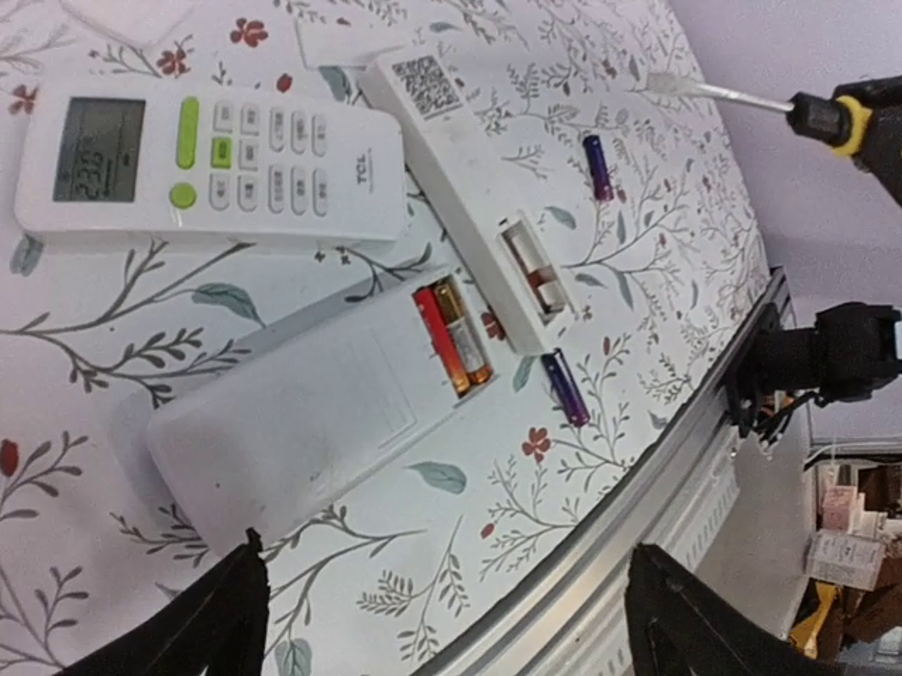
**Question:** Would moving the white remote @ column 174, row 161 a bit to the right, as the camera sees it, bring it sideways closer to the black QR code? Answer in JSON.
**Answer:** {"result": "yes"}

**Question:** If the black QR code slides left in the image, does the sideways gap between it and the white remote get smaller? Answer in JSON.
**Answer:** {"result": "yes"}

**Question:** Suppose one were moved onto the camera's line of sight to the other, both keeping their distances. Which of the white remote or the black QR code would be blocked? Answer in JSON.
**Answer:** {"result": "the black QR code"}

